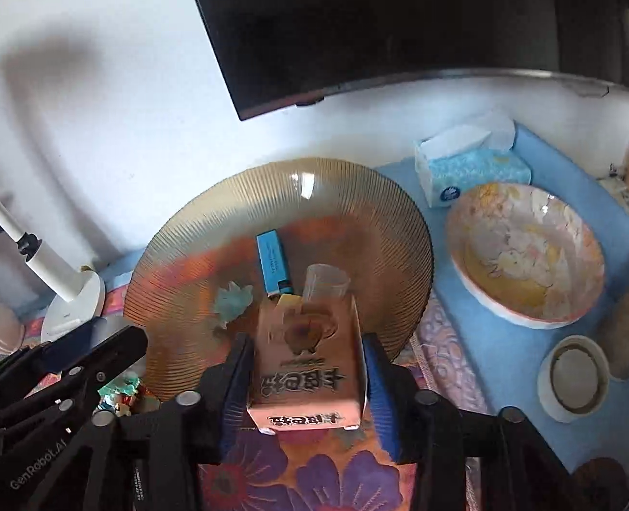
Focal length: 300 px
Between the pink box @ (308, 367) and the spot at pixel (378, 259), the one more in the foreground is the pink box @ (308, 367).
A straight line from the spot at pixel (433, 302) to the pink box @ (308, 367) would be 7.3 inches long.
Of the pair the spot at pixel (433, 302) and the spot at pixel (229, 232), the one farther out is the spot at pixel (229, 232).
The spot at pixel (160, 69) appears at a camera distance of 10.0 inches.
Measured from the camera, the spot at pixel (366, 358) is 4.0 inches away.
